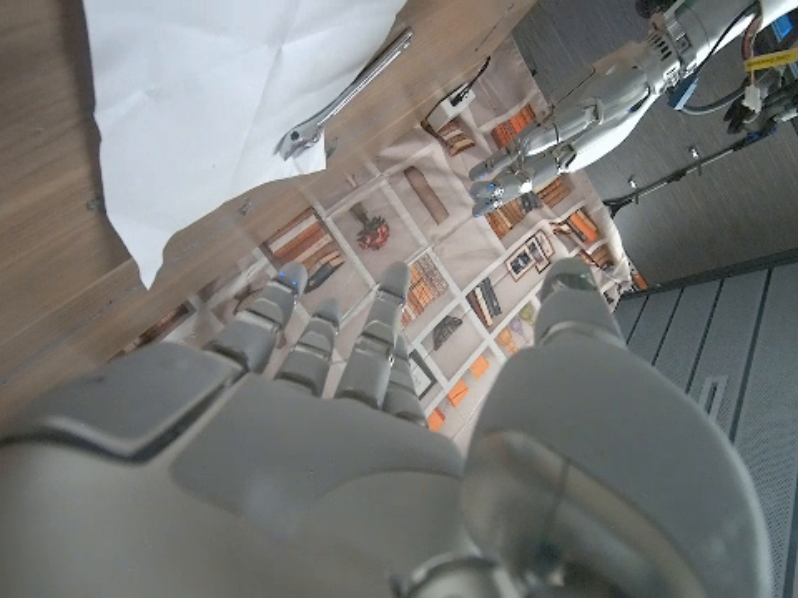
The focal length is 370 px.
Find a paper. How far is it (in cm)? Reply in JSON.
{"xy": [210, 100], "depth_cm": 25.2}
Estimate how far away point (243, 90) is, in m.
0.27
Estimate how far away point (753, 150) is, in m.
1.66
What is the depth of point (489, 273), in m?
1.06
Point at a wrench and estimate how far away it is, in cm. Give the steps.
Location: (353, 92)
Edges: (281, 155), (410, 42)
Size in the image = √((410 - 281)² + (155 - 42)²) = 171 px
Physical size ≈ 19.6 cm
Depth = focal length × physical size / size in the image = 370 × 19.6 / 171 = 42.4 cm
